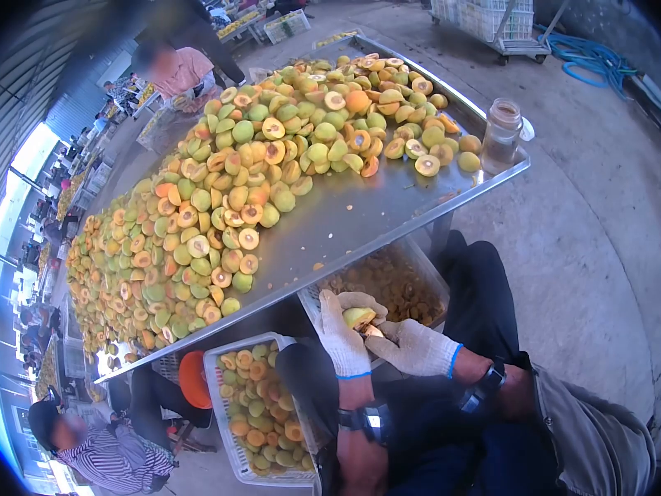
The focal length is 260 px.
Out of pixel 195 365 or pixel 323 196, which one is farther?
pixel 195 365

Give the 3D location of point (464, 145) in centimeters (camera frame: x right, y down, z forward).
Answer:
(35.8, -27.8, 57.6)

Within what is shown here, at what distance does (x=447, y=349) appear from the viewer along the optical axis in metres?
0.32

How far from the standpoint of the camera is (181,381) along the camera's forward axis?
85.3 centimetres

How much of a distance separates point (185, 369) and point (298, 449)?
58.9cm

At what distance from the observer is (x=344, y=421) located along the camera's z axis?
0.33 m

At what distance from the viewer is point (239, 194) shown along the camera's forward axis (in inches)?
25.80

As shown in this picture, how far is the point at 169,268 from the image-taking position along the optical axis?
2.101ft

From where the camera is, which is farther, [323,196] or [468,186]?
[323,196]

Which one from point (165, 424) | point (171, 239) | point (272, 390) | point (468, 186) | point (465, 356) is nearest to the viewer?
point (465, 356)

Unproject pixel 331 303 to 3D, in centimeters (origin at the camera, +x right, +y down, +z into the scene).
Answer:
(0.2, 7.9, 36.4)

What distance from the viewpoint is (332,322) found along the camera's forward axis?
0.35 m

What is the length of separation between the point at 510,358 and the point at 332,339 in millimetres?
333

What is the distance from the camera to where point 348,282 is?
949mm

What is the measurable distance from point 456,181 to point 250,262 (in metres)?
0.58

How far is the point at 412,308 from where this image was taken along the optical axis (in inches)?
30.81

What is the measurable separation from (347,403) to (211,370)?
693mm

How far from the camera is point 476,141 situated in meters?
0.57

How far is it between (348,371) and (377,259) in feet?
2.03

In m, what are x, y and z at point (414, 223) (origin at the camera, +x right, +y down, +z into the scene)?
(0.172, -0.050, 0.505)

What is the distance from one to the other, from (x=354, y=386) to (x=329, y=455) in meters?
0.21

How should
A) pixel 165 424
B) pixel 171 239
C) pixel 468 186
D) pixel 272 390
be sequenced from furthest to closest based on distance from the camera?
pixel 165 424 > pixel 272 390 > pixel 171 239 > pixel 468 186
